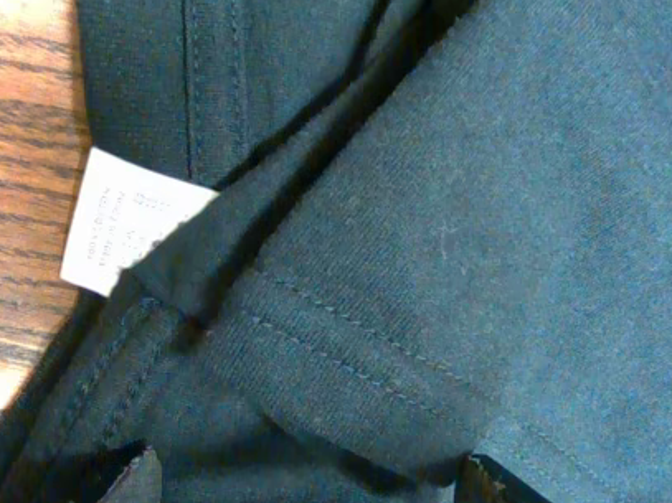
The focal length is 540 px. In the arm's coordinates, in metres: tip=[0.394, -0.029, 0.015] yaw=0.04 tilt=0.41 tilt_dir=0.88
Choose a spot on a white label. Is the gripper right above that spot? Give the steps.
White label: pixel (136, 202)
Spot straight below the gripper: (286, 436)
Offset right in the image ≈ -0.028 m
Offset up in the image ≈ 0.047 m
Image right, in the arm's axes = (cos(yaw), sin(yaw)) = (cos(0.04), sin(0.04)) = (0.999, 0.040)
Image up, in the arm's axes = (-sin(yaw), cos(yaw)) = (-0.040, 0.999)
Move = offset right × image right + offset up × image up = -0.028 × (0.999, 0.040) + 0.047 × (-0.040, 0.999) = (-0.030, 0.046) m
Goal = tip + move = (0.394, -0.029) + (-0.030, 0.046) = (0.364, 0.017) m
Distance to move = √((-0.030)² + 0.046²) = 0.055 m
Lined up (within 0.02 m)? 0.055 ≥ 0.02, so no
